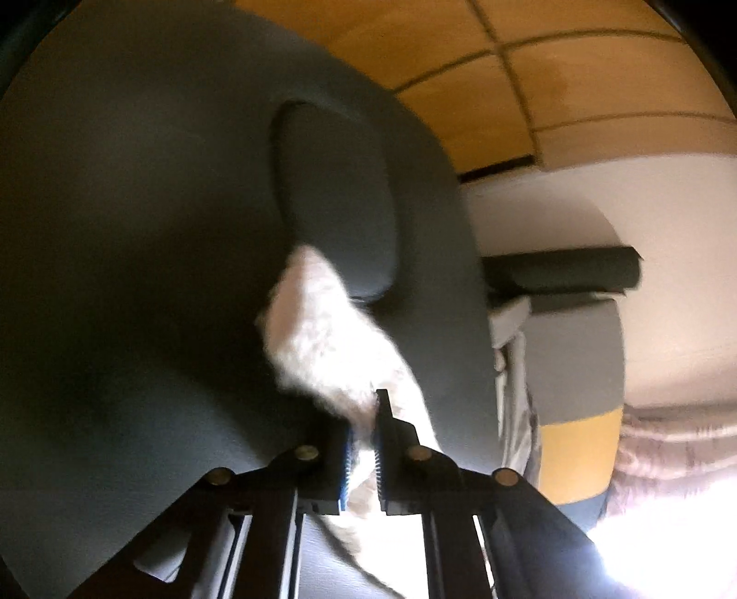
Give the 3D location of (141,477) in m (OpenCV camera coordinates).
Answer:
(-0.079, 0.056, 0.067)

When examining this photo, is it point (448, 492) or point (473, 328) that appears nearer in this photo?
point (448, 492)

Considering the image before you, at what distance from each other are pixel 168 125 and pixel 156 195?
0.129 ft

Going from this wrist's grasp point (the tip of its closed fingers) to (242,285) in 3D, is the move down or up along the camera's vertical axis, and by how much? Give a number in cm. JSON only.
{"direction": "up", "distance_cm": 5.0}

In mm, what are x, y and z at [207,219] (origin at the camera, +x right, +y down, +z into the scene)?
(-66, -44, 103)

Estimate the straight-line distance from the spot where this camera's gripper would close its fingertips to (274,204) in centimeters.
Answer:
10.4

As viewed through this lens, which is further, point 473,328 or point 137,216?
point 473,328

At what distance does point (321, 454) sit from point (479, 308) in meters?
0.32

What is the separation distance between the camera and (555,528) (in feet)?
0.14

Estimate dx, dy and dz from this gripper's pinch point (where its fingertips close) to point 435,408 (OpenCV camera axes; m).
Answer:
(0.061, 0.037, 0.091)

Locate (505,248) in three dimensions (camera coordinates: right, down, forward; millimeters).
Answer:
(592, -299, 1037)

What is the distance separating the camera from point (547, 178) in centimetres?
88.8

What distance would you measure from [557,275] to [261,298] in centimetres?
97.1

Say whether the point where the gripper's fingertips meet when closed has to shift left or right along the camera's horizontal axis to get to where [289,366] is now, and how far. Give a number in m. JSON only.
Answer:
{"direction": "left", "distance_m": 0.028}

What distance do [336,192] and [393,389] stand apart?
4.86 inches

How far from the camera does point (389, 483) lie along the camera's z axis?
2.79 inches

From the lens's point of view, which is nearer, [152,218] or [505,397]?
[152,218]

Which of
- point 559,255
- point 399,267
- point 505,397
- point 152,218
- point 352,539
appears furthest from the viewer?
point 559,255

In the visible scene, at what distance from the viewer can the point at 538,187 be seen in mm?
922

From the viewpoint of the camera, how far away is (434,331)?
235 millimetres

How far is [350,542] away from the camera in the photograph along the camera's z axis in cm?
12.0

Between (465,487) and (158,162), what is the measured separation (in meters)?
0.16

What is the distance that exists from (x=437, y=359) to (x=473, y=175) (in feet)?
2.63

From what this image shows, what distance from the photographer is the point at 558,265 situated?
0.78m

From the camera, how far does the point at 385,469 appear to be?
0.08 meters

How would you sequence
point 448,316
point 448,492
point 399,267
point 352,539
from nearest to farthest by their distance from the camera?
point 448,492 → point 352,539 → point 399,267 → point 448,316

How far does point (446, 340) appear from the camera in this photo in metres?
0.25
